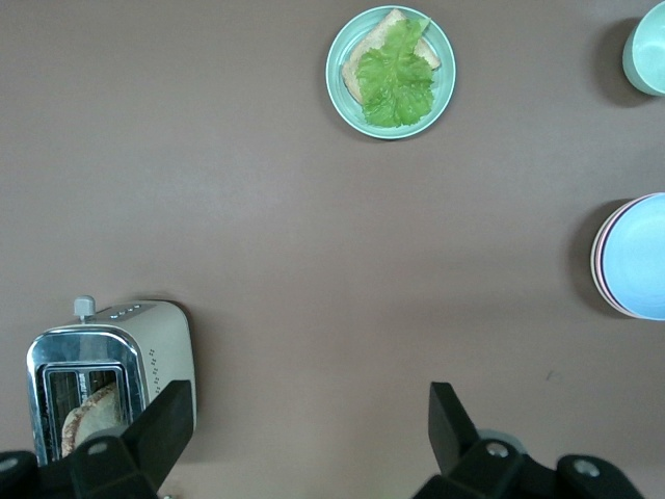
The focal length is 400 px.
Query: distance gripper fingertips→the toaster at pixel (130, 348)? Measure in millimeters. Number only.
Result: 431
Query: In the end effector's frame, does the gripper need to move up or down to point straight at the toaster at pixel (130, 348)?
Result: down
